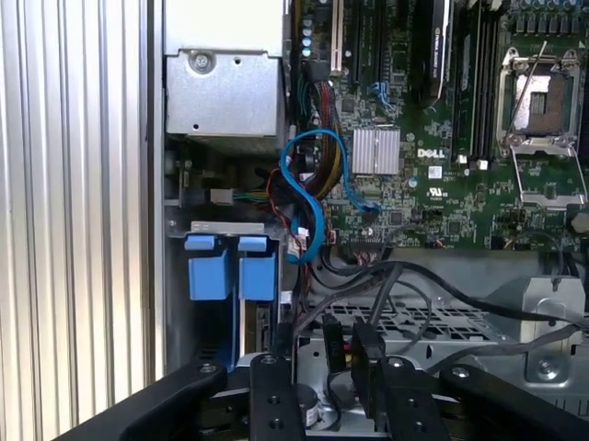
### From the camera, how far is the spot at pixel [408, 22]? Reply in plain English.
The depth of the spot at pixel [408, 22] is 33.4 cm.

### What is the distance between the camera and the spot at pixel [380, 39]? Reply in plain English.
The spot at pixel [380, 39] has a depth from the camera of 33.0 cm.

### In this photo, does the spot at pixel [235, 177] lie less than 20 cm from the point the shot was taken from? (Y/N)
N

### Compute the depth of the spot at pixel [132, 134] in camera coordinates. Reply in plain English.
The camera is separated from the spot at pixel [132, 134] by 37.0 cm.

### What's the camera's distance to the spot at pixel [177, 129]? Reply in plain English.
In this image, the depth of the spot at pixel [177, 129] is roughly 20.4 cm.

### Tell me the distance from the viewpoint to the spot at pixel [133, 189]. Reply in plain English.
The range from the camera to the spot at pixel [133, 189] is 37.6 cm.

